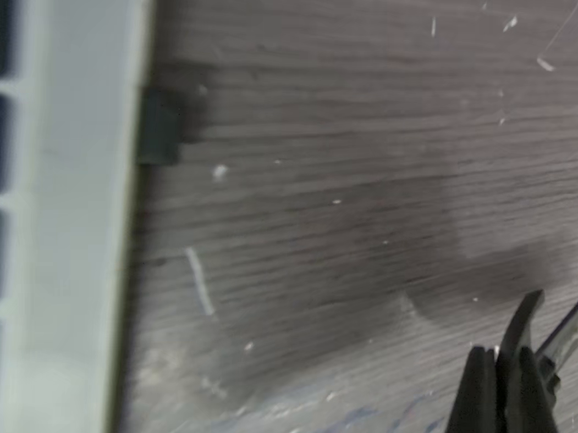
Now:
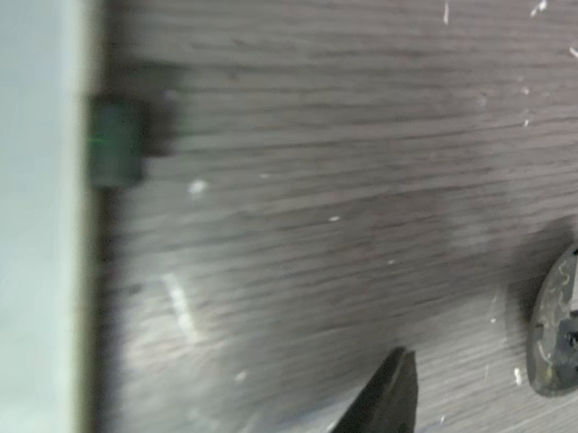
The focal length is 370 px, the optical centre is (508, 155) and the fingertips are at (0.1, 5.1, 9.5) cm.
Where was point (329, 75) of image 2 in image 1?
[335, 76]
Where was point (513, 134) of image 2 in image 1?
[491, 131]
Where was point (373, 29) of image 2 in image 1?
[373, 39]
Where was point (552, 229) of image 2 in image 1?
[526, 216]
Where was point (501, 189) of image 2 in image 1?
[481, 179]
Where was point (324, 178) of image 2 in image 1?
[329, 166]
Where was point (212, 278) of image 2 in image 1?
[228, 253]
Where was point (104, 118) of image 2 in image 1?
[151, 106]
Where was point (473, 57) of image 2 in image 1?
[456, 64]
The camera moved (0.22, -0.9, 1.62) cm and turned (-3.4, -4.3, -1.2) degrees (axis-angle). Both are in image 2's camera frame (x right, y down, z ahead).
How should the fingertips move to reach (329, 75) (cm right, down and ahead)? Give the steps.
Same point in image 1: (335, 76)
Lens distortion: small
Corrected for the turn = (335, 76) rotated by (3.4, 4.3, 1.2) degrees = (367, 52)
Shift in x = 367 − 329 = 38 px
Pixels from centre = 367 − 508 = -141 px
Depth = (focal length × move right − pixels from centre × move ahead) ÷ shift = (370 × 0.22 − (-141) × 1.62) ÷ 38 = (81.4 − (-228.42)) ÷ 38 = 309.82 ÷ 38 = 8.2 cm
Right of the camera = (x − centre x) × depth ÷ focal length = (329 − 508) × 8.2 ÷ 370 = -4.0 cm
Down from the camera = (y − centre y) × depth ÷ focal length = (75 − 155) × 8.2 ÷ 370 = -1.8 cm
From the fingertips = (right, down, depth) − fingertips = (-4.0, -1.8, 8.2) − (0.1, 5.1, 9.5) = (-4.1, -6.9, -1.3) cm
Between the fingers? no
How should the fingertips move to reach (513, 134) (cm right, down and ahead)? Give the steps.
Same point in image 1: (491, 131)
Lens distortion: small
Corrected for the turn = (491, 131) rotated by (3.4, 4.3, 1.2) degrees = (520, 109)
Shift in y = 109 − 134 = -25 px
Pixels from centre = 109 − 155 = -46 px
Depth = (focal length × move down − pixels from centre × move ahead) ÷ shift = (370 × (-0.9) − (-46) × 1.62) ÷ (-25) = (-333 − (-74.52)) ÷ (-25) = -258.48 ÷ (-25) = 10.3 cm
Right of the camera = (x − centre x) × depth ÷ focal length = (513 − 508) × 10.3 ÷ 370 = 0.1 cm
Down from the camera = (y − centre y) × depth ÷ focal length = (134 − 155) × 10.3 ÷ 370 = -0.6 cm
From the fingertips = (right, down, depth) − fingertips = (0.1, -0.6, 10.3) − (0.1, 5.1, 9.5) = (0.0, -5.7, 0.8) cm
Between the fingers? no
